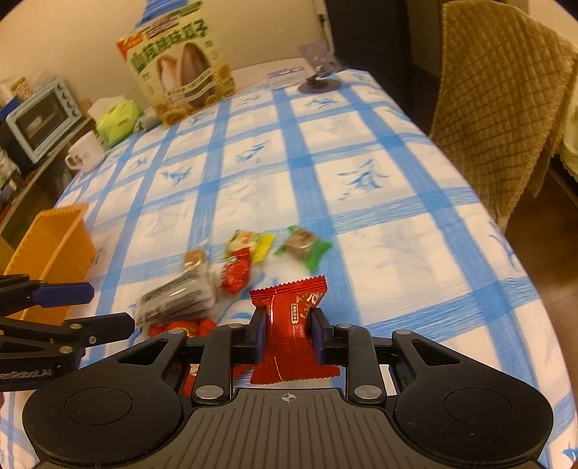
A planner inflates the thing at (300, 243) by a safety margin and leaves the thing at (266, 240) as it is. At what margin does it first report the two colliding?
about 18 mm
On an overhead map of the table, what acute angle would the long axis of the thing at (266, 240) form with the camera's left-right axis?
about 69°
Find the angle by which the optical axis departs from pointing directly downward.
about 42°
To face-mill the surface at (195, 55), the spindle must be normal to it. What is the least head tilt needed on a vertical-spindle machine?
about 89°
